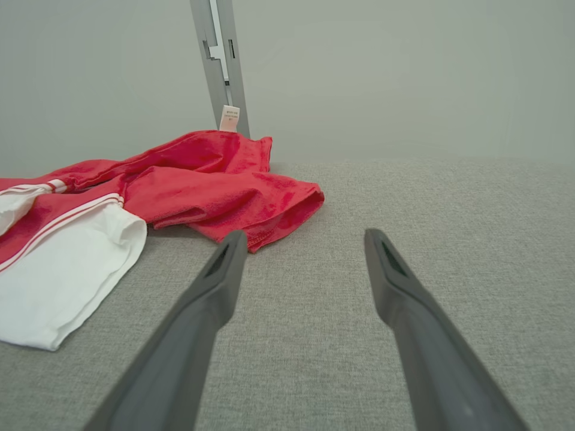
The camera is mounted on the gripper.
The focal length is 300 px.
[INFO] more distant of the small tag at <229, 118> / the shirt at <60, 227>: small tag
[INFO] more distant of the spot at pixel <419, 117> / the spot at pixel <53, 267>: spot at pixel <419, 117>
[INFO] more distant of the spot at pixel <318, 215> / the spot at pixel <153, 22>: spot at pixel <153, 22>
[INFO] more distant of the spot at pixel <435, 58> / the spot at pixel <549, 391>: spot at pixel <435, 58>
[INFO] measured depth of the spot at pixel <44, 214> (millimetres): 284
